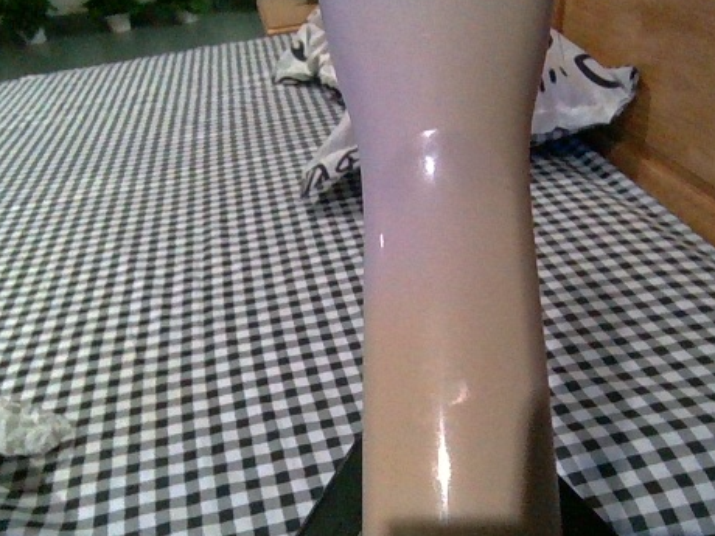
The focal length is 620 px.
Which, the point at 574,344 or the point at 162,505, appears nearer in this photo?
the point at 162,505

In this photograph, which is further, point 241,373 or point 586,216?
point 586,216

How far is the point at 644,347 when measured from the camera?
52.2 centimetres

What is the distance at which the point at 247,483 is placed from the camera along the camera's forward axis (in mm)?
444

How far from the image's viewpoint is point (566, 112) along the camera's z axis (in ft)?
2.865

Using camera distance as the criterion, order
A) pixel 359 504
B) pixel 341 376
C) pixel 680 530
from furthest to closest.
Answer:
pixel 341 376
pixel 680 530
pixel 359 504

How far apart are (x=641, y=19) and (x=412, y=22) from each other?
2.719ft

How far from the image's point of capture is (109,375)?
576mm

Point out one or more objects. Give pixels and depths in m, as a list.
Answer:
- beige brush handle (440,241): 0.081 m

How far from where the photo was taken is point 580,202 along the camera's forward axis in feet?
2.483

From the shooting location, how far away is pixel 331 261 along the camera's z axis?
2.298 feet

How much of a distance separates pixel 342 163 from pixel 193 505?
49.2 cm

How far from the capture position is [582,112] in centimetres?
86.9

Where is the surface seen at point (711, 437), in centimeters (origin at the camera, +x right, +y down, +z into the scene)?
(25.3, 12.1, 42.3)

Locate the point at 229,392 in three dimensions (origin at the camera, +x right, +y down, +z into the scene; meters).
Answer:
(-0.110, 0.108, 0.533)

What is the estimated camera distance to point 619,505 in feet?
1.273

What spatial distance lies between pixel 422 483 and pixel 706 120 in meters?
0.755

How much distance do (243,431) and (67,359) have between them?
0.739ft
